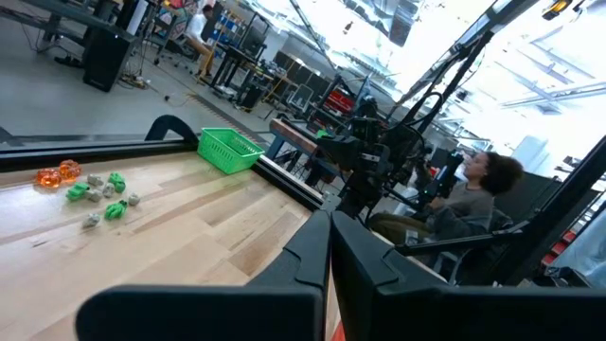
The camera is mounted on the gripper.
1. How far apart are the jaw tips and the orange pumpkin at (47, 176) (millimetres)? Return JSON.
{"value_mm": 385}
